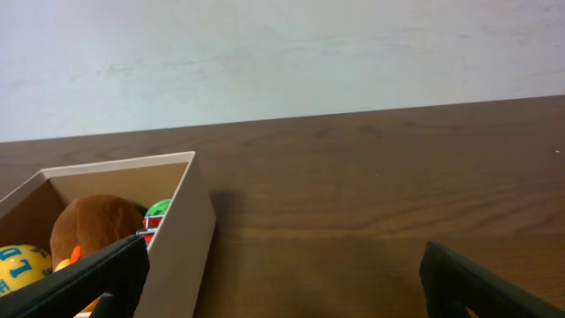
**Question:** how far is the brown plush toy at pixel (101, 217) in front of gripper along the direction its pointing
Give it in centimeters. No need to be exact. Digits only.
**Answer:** 14

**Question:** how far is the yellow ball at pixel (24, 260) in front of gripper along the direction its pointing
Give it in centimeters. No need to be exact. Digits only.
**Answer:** 11

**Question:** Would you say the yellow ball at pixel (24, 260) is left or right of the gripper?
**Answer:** left

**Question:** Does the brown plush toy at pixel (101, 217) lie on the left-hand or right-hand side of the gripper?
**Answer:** left

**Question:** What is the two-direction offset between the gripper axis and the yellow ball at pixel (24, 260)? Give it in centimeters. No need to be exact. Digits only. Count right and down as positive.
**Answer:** [-21, 10]

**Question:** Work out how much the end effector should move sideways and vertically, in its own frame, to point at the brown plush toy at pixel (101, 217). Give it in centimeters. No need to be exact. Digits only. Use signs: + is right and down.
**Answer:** [-17, 9]

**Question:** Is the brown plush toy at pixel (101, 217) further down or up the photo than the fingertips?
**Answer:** up

